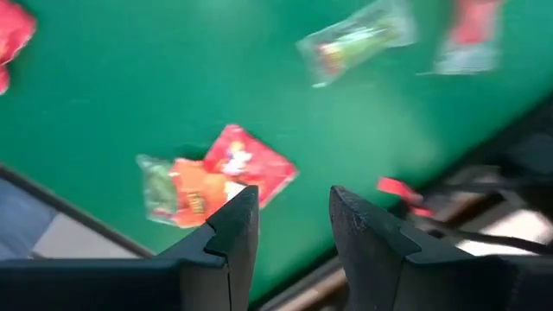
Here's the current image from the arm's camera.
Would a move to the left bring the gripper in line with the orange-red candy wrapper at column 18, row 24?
yes
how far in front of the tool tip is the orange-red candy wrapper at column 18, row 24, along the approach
around 14.9 centimetres
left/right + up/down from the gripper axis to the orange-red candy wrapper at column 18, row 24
21.5 centimetres left, 7.4 centimetres up
